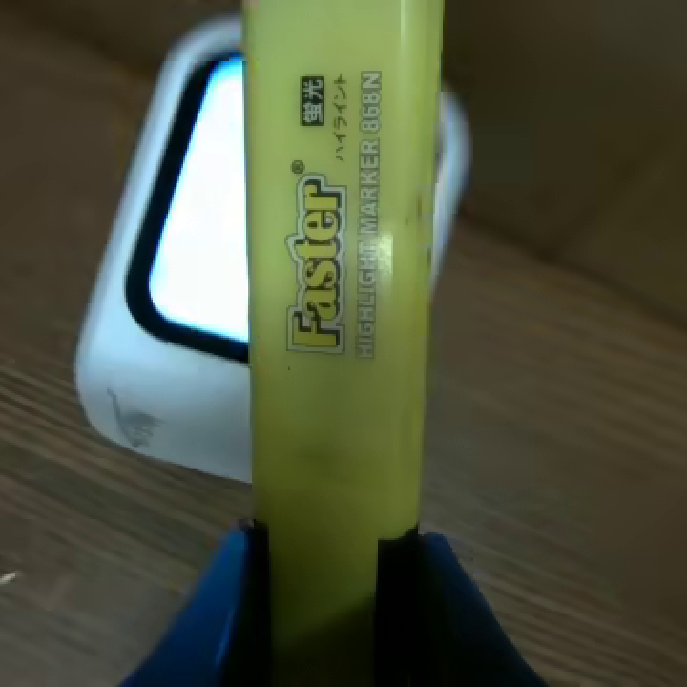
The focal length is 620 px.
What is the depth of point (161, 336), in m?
0.173
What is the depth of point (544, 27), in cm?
17.8
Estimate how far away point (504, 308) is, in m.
0.251
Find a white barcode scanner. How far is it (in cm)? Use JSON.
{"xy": [172, 373], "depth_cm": 17.3}
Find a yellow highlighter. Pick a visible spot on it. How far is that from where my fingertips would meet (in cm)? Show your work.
Where the fingertips would meet: at (344, 568), depth ≈ 9.5 cm
Yellow highlighter: at (336, 287), depth ≈ 7.9 cm
Forward = object depth - fingertip depth = 7.9 - 9.5 = -1.6 cm
Right of the fingertips ≈ -0.1 cm
Down from the fingertips ≈ -4.2 cm
Straight-line distance = √(forward² + right² + down²) = √((-1.6)² + (-0.1)² + (-4.2)²) = 4.5 cm
